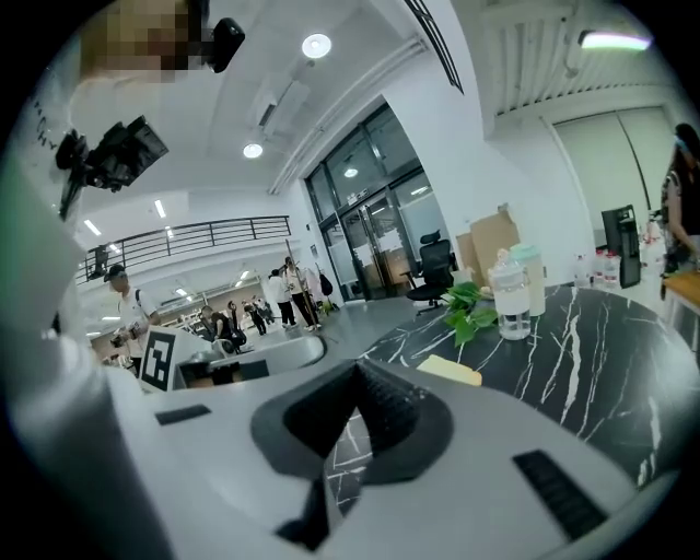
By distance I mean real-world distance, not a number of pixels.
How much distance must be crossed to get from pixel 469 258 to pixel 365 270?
7.911 feet

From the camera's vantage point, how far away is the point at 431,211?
3006 mm

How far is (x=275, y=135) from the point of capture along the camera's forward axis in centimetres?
333.0

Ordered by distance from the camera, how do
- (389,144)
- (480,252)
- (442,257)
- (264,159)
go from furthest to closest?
1. (264,159)
2. (389,144)
3. (480,252)
4. (442,257)

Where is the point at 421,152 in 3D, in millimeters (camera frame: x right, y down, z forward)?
(1269, -2351, 2523)

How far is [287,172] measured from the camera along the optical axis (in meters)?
4.35

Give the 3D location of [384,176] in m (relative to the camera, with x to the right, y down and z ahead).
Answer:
(0.692, -2.291, 3.349)

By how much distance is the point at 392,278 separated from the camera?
12.637 ft

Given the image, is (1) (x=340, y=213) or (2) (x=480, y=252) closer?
(2) (x=480, y=252)

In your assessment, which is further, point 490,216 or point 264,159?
point 264,159

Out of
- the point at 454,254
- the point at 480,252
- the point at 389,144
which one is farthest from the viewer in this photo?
the point at 389,144

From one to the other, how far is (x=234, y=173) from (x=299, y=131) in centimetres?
227.4

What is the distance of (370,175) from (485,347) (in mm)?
4214

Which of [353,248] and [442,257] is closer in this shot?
[442,257]

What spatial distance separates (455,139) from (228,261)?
5856 millimetres

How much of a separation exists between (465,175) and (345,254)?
129.58 inches

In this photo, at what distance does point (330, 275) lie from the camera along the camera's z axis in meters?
4.76

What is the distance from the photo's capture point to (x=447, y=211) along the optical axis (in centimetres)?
258.3

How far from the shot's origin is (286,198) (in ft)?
16.58

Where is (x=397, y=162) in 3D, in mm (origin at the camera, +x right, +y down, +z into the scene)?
(949, -2511, 3090)

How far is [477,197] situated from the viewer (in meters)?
2.17

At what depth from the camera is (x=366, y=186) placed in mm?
3722

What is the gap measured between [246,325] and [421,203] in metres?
5.92
